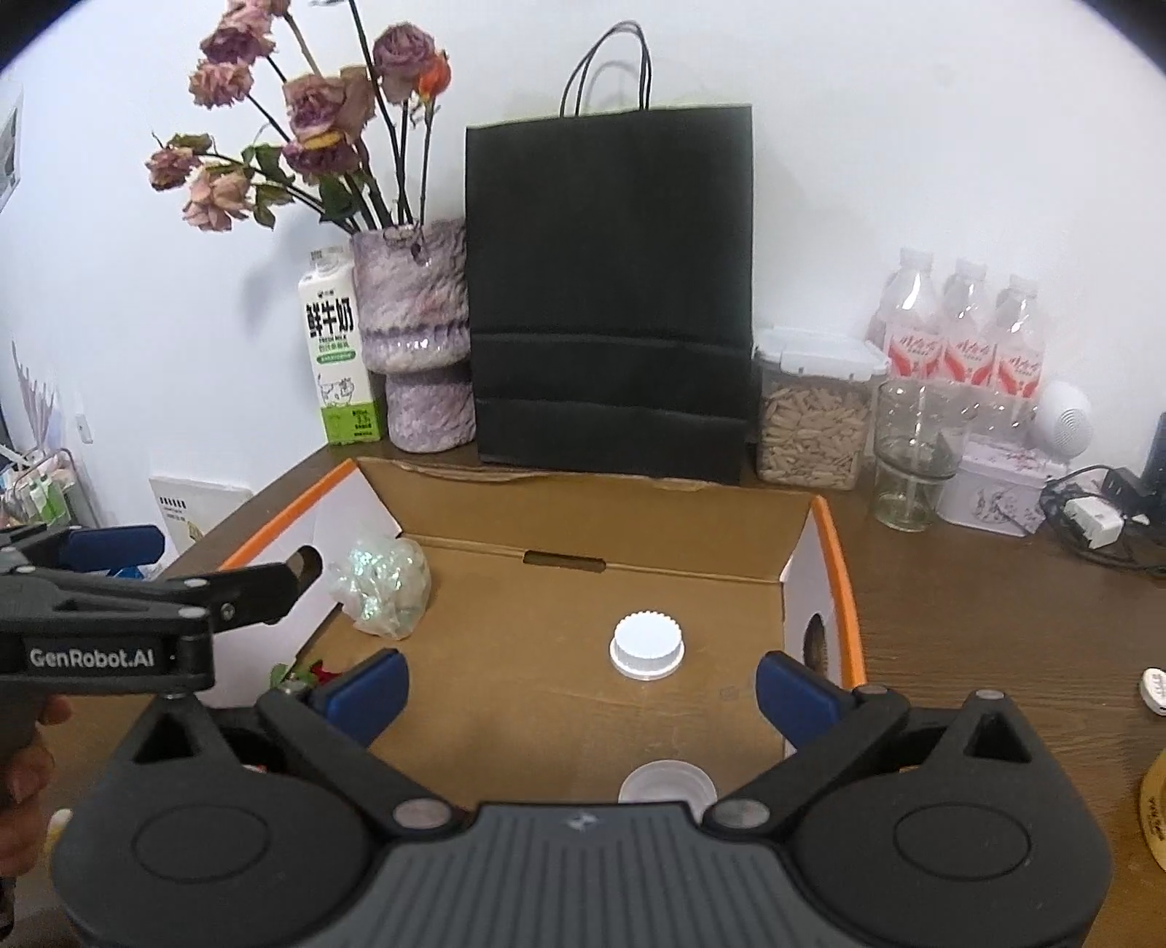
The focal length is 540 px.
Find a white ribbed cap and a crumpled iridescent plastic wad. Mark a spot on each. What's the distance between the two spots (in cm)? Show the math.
White ribbed cap: at (647, 646), depth ≈ 28.8 cm
Crumpled iridescent plastic wad: at (383, 588), depth ≈ 30.2 cm
Offset across the image ≈ 15.4 cm
Depth offset = 30.2 − 28.8 = 1.4 cm
Total distance = √(offset across the image² + depth offset²) = √(15.4² + 1.4²) = 15.5 cm
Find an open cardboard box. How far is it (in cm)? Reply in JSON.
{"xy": [620, 496], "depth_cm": 34.4}
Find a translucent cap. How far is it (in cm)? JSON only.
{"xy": [667, 785], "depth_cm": 21.4}
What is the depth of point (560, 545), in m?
0.376
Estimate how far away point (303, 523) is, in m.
0.325
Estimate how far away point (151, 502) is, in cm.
102.9
